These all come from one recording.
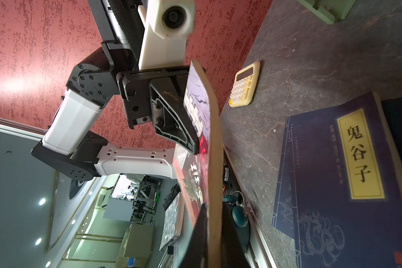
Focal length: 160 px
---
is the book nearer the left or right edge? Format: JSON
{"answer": "right"}
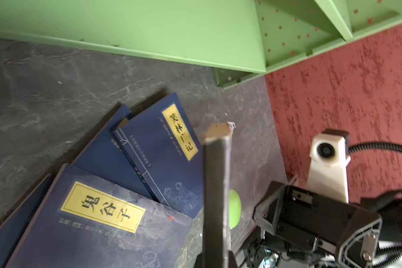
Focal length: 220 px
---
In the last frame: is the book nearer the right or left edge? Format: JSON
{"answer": "left"}
